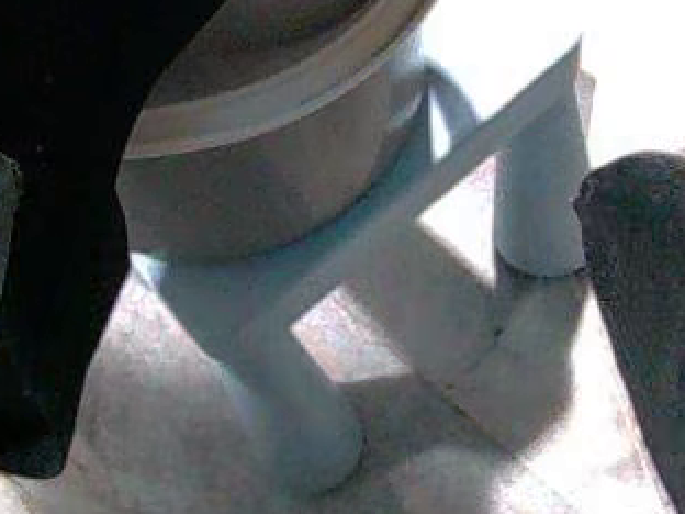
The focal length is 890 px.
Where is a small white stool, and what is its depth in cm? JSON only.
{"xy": [506, 51], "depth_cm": 50.2}
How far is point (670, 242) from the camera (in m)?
0.08
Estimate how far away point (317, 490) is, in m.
0.65
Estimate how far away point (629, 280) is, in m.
0.09
